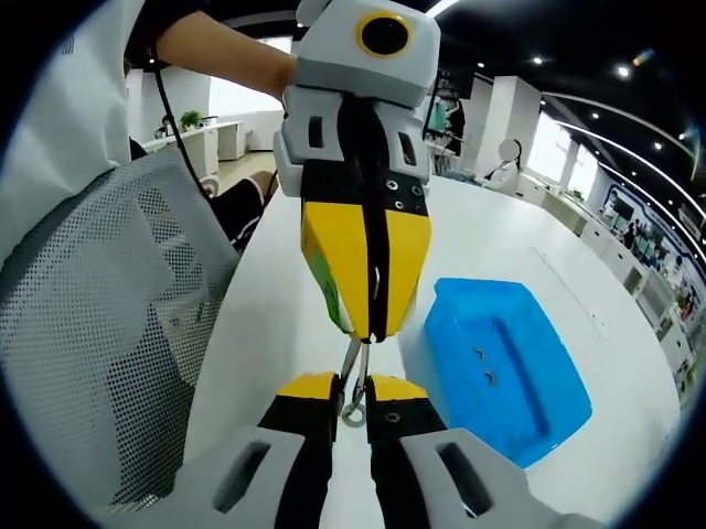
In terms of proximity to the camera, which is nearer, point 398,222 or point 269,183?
point 398,222

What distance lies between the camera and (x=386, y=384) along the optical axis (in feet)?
0.292

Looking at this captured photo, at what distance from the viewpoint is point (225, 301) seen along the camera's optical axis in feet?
0.672

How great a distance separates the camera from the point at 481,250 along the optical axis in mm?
366

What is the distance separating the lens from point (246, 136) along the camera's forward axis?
3586 millimetres

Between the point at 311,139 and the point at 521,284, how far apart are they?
0.794 feet

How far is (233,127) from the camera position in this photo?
2973 mm

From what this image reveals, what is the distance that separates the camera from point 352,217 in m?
0.084

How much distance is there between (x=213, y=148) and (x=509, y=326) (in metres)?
3.725

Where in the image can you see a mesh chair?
(99, 332)

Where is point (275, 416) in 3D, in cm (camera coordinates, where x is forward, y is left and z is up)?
(6.5, 2.7, -5.0)

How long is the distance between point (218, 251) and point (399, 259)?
23.5cm

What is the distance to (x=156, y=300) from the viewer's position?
16.0 centimetres

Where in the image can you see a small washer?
(353, 414)

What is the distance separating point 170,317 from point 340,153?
8.42 inches

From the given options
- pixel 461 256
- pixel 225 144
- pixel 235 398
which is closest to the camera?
pixel 235 398

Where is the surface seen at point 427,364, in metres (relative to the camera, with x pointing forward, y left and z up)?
(0.185, -0.063, -0.082)

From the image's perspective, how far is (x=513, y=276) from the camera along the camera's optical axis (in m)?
0.319

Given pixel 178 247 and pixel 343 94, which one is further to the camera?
pixel 178 247
